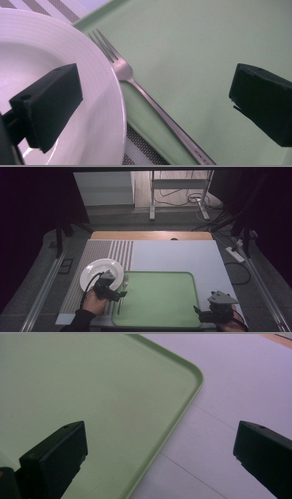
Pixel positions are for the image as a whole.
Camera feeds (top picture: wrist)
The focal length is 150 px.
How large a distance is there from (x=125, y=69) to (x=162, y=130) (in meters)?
0.075

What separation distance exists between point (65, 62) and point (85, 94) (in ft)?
0.122

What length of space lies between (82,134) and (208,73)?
0.146 metres

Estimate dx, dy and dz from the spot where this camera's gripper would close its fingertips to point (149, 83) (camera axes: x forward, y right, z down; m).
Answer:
(0.056, -0.001, 0.006)

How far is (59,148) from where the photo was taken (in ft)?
0.415

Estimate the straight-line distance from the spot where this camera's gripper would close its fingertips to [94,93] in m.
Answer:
0.052

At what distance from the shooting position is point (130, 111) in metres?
0.150

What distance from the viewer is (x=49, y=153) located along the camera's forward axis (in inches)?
4.92

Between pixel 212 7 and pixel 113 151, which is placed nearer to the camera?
pixel 113 151

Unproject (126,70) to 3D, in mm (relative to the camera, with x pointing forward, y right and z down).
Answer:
(165, -22, -13)

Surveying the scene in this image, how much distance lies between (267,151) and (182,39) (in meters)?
0.153

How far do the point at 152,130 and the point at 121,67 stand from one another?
75 mm

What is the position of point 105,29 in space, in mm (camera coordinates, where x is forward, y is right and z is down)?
(181, -50, -65)

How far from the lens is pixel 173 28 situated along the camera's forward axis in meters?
0.193

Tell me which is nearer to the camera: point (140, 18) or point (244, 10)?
point (140, 18)

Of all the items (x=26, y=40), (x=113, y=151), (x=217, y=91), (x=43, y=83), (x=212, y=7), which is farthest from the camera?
(x=212, y=7)

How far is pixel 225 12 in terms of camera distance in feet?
0.704

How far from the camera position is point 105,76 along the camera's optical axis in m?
0.128

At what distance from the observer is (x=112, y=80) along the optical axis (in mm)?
127

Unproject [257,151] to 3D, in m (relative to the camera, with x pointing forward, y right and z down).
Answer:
(0.151, 0.113, 0.071)

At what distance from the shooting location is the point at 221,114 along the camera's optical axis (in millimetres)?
161

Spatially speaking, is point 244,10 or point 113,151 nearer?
point 113,151

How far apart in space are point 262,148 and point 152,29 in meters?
0.178

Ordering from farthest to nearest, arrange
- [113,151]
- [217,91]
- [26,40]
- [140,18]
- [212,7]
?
[212,7] > [140,18] > [217,91] > [26,40] > [113,151]

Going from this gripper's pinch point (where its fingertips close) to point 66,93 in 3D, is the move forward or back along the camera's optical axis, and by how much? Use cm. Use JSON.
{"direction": "back", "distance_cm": 3.6}

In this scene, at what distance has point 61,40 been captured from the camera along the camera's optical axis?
137mm

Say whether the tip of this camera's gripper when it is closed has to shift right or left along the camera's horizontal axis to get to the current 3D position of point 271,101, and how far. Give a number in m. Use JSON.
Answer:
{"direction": "right", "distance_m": 0.050}
